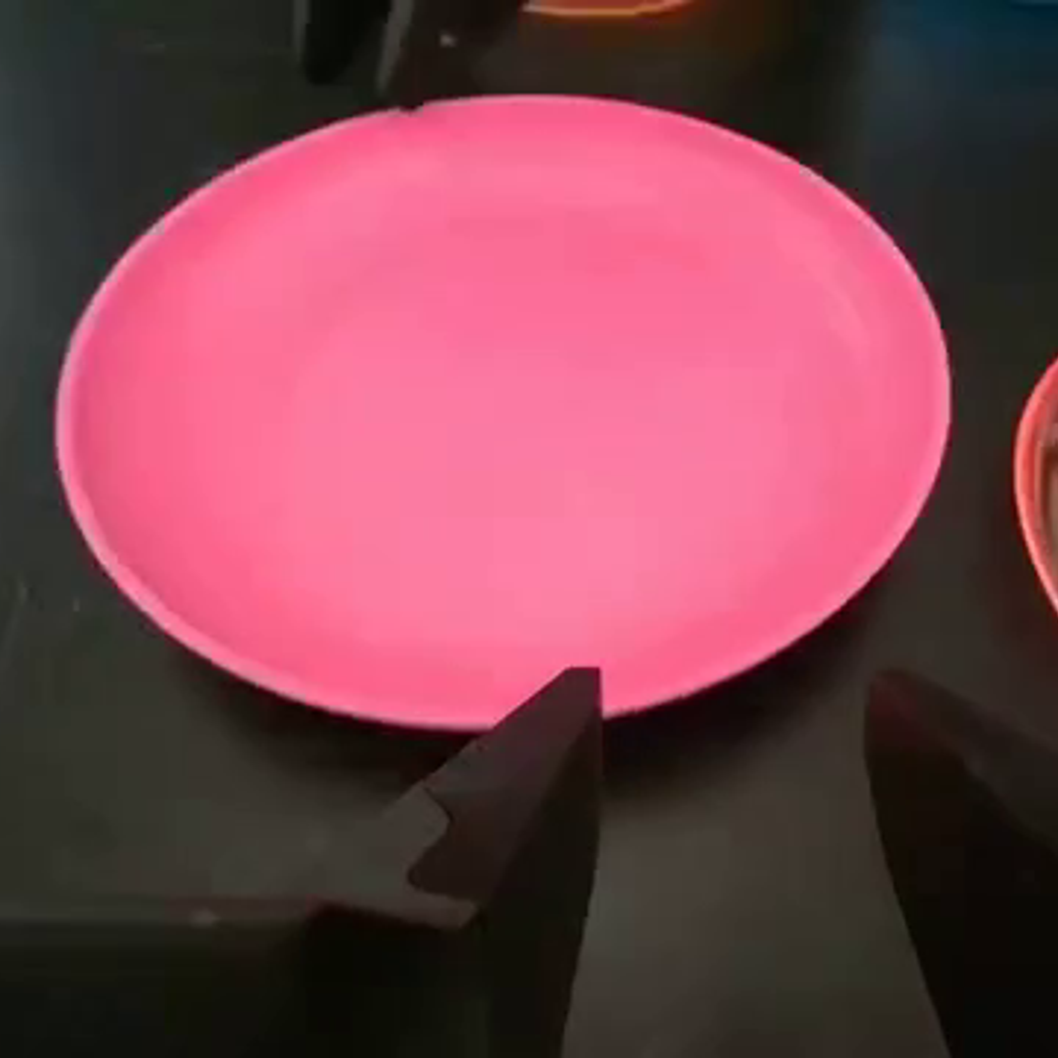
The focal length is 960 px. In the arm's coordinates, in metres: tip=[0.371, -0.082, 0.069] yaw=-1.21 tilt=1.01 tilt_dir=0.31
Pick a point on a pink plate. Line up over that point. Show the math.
Pink plate: pixel (506, 377)
Going straight down, the gripper lands at: (670, 910)
Error right in the image ≈ -0.039 m
Error up in the image ≈ 0.125 m
Image right, in the arm's axes = (cos(yaw), sin(yaw)) = (cos(-1.21), sin(-1.21)) = (0.353, -0.936)
Image up, in the arm's axes = (-sin(yaw), cos(yaw)) = (0.936, 0.353)
Move = error right × image right + error up × image up = -0.039 × (0.353, -0.936) + 0.125 × (0.936, 0.353) = (0.103, 0.081) m
New position = tip + move = (0.371, -0.082) + (0.103, 0.081) = (0.474, -0.001) m
Distance to move = √(0.103² + 0.081²) = 0.131 m
Already lined up (within 0.02 m)? 0.131 ≥ 0.02, so no
